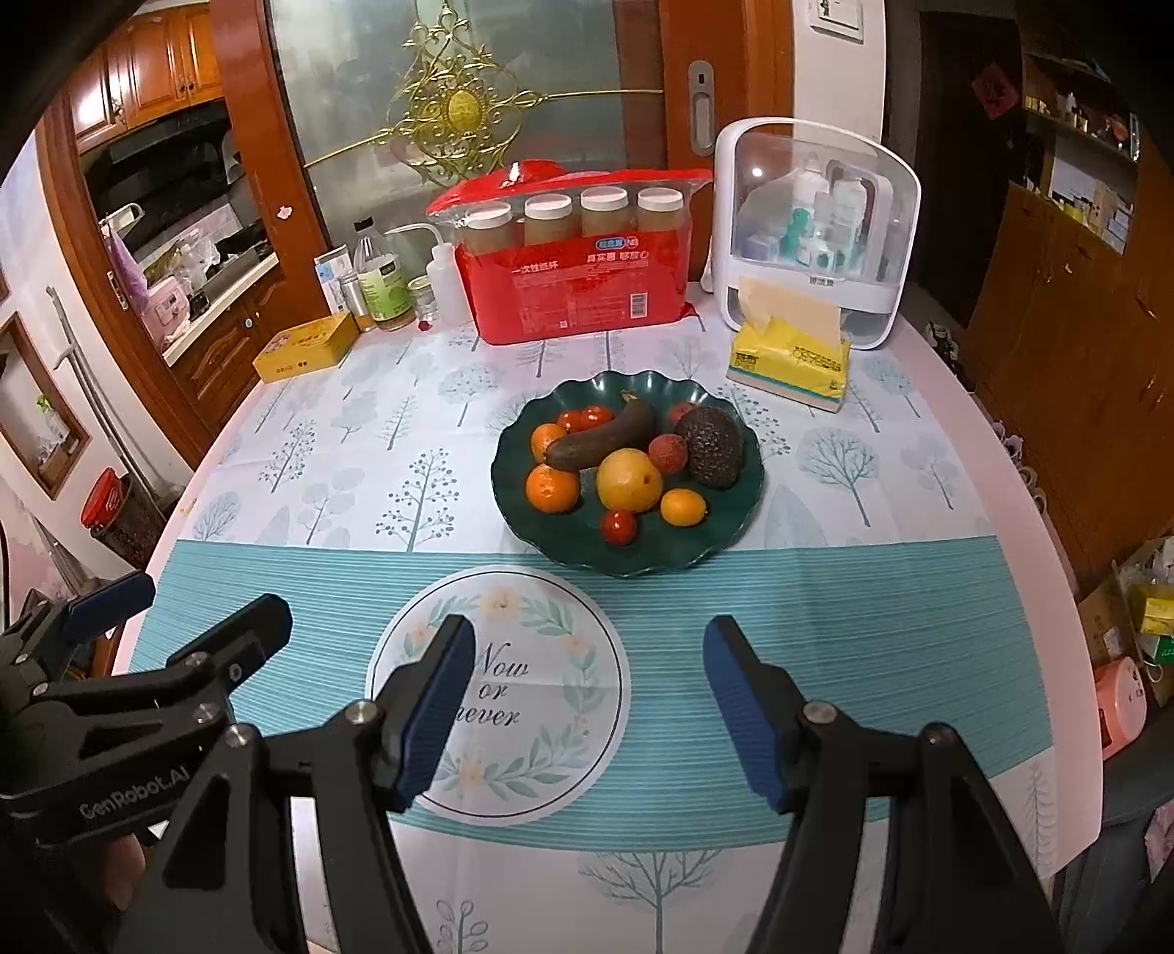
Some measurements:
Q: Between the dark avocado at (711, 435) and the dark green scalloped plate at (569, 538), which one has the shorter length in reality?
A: dark avocado
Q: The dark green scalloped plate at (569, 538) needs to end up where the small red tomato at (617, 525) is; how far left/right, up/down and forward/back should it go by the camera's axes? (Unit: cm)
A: right 3.8, up 1.1 and back 1.4
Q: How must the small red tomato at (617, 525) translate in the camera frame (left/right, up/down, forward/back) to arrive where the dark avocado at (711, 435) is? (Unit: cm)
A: right 7.7, up 7.2 and forward 0.7
